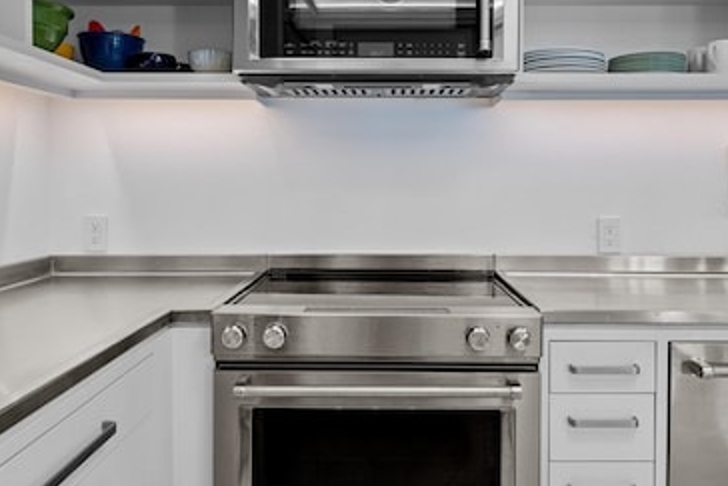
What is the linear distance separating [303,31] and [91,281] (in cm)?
100

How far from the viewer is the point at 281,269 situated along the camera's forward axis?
7.36 feet

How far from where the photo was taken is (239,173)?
2247 mm

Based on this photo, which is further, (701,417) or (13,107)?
(13,107)

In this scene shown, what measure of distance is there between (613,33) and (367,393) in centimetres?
137

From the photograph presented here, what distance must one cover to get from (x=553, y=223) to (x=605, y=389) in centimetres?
73

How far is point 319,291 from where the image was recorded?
6.91ft

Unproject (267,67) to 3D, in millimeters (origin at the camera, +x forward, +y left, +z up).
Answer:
(1771, 243, 443)

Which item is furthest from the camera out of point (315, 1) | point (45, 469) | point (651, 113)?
point (651, 113)

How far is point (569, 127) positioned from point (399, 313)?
0.95 meters

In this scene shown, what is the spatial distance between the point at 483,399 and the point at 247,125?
1139 mm

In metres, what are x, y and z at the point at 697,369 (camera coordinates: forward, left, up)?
(1.59, -0.74, -0.28)

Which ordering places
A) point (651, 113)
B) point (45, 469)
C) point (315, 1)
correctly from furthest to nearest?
point (651, 113), point (315, 1), point (45, 469)

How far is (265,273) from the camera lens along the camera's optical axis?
7.30 feet

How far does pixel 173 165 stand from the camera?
225cm

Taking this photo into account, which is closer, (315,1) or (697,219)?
(315,1)

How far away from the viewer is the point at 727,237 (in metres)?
2.21

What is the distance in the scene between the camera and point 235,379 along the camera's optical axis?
5.40ft

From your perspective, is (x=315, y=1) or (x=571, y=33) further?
(x=571, y=33)

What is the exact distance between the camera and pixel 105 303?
1759 millimetres

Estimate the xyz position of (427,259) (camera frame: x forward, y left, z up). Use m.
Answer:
(2.23, -0.20, -0.05)

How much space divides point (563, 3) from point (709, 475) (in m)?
1.37

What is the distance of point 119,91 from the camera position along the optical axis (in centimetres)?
205
